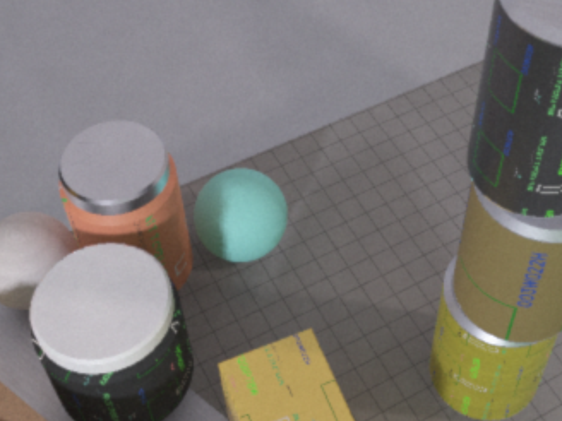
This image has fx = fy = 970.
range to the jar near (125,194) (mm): 597
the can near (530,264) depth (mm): 476
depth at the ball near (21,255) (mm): 647
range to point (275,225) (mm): 677
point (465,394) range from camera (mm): 611
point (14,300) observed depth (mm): 658
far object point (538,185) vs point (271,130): point (271,130)
